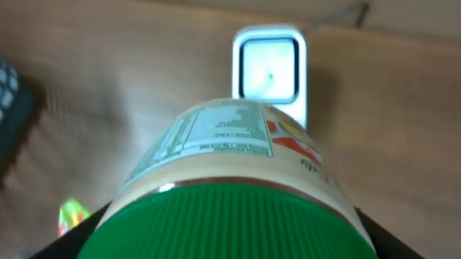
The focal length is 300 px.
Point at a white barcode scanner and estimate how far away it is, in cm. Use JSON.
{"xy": [269, 46], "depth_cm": 35.4}
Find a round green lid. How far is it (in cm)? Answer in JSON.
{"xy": [204, 227], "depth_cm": 5.2}
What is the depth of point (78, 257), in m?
0.06
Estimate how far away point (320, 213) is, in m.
0.06
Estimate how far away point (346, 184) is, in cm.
35.8
